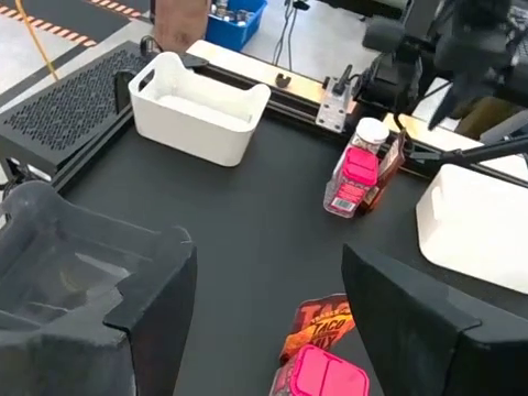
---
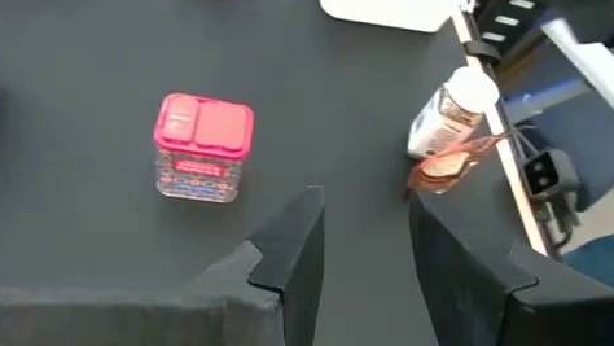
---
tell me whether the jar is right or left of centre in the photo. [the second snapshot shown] left
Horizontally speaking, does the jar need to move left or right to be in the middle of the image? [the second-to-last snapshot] left
